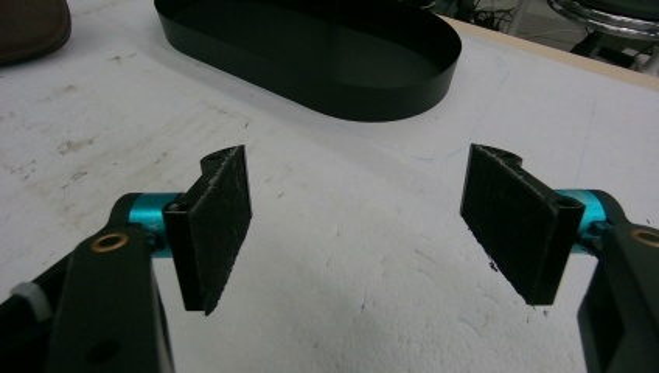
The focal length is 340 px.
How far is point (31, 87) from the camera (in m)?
0.268
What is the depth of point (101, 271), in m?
0.062
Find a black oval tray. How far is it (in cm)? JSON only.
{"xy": [366, 100], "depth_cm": 23.6}
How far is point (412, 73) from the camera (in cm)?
29.5
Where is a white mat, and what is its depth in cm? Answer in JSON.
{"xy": [325, 310], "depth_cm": 15.7}
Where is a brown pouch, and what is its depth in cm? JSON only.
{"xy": [31, 27], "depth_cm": 27.5}
